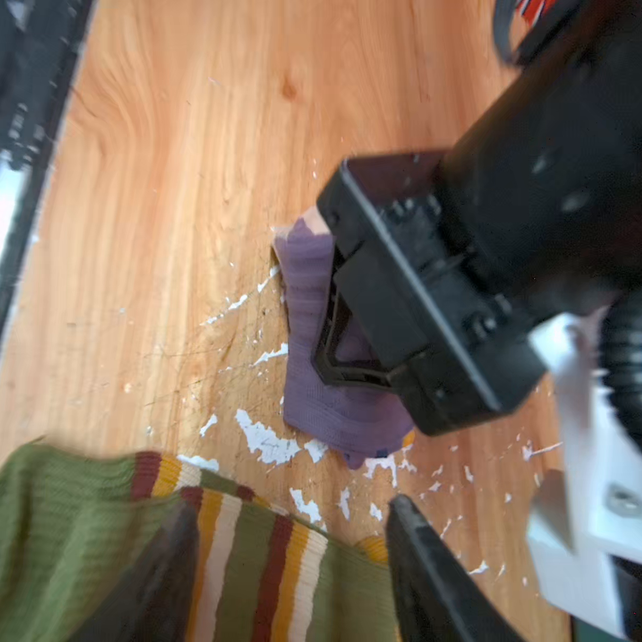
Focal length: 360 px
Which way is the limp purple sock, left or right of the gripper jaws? right
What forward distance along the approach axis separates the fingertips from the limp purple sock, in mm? 66 millimetres
